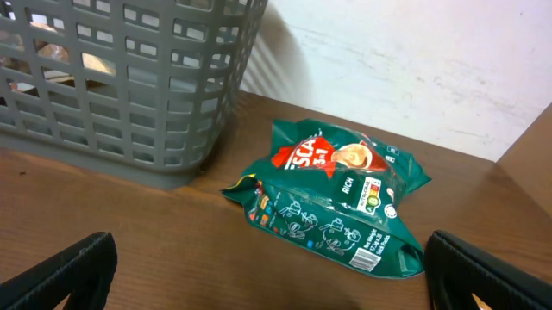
Between the green coffee bag at [332, 198] and the surface at [467, 169], which is nearer the lens? Format: JSON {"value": "green coffee bag at [332, 198]"}
Please compute the straight-line distance between the surface at [373, 188] and the green coffee bag at [332, 198]. In m, please. Format: JSON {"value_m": 0.044}
How far does the surface at [480, 294] lie from the point of view of this shot (m)? Format: JSON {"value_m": 0.069}
Of the surface at [201, 217] and the surface at [203, 288], is the latter farther from the camera? Format: JSON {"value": false}
I'd like the distance from the camera to the surface at [51, 197]. In m, please. Format: JSON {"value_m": 0.277}
Quick check: how far is the surface at [410, 293] from the surface at [467, 169] (m)? Format: JSON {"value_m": 0.420}
Give an estimate of the distance between the surface at [480, 294] and the surface at [201, 217]. In m, please. Format: JSON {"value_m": 0.275}
how far the surface at [51, 197] from the surface at [203, 288]
In m, please. Format: JSON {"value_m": 0.180}
